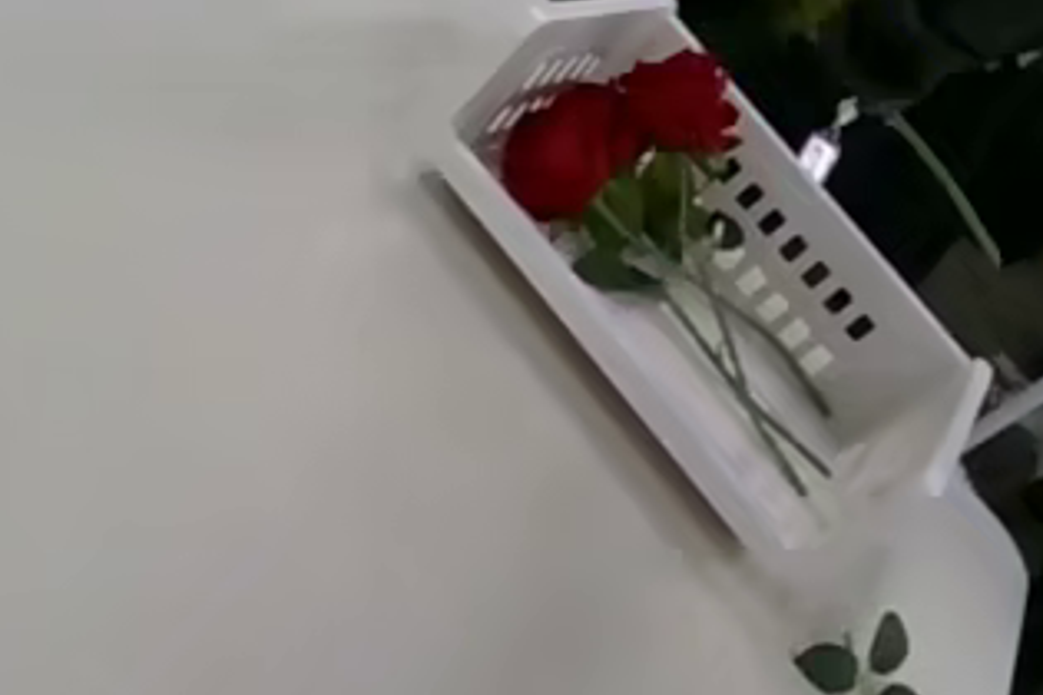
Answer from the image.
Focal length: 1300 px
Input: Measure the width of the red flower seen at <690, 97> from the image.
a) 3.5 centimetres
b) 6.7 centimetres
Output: b
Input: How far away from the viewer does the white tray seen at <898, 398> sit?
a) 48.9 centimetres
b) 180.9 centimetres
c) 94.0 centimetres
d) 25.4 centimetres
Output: c
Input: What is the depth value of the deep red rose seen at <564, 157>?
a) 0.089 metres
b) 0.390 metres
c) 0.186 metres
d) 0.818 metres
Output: d
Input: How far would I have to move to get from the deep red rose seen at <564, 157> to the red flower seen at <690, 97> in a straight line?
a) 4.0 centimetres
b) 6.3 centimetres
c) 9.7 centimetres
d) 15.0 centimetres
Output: c
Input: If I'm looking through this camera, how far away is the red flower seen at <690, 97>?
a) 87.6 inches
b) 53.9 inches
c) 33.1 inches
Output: c
